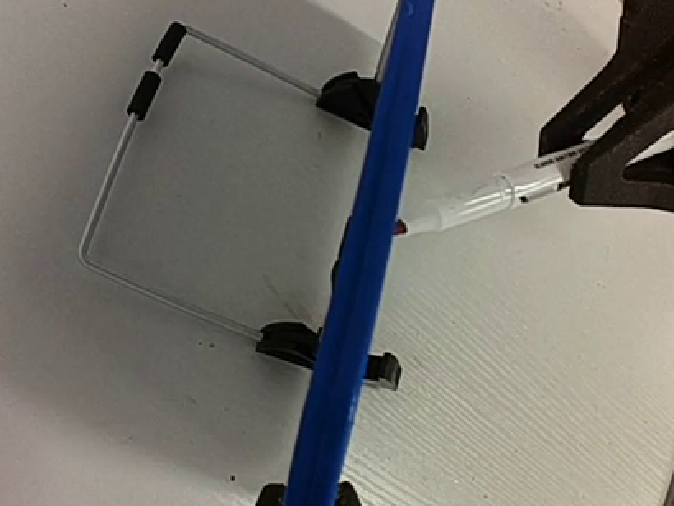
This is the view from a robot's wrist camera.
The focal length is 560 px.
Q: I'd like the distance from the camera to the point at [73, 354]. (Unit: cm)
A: Approximately 23.7 cm.
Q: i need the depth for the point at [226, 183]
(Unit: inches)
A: It's about 11.7 in away.
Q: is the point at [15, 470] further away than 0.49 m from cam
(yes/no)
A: No
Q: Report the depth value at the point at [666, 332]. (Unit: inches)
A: Somewhere near 16.2 in.
